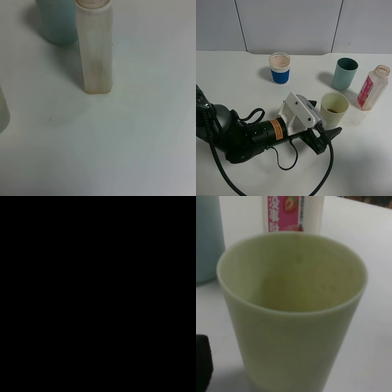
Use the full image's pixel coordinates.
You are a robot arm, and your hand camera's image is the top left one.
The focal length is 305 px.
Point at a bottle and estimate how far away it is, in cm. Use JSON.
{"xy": [94, 44], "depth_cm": 33.9}
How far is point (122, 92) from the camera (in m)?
0.412
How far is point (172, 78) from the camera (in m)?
0.428
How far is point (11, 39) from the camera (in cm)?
47.5
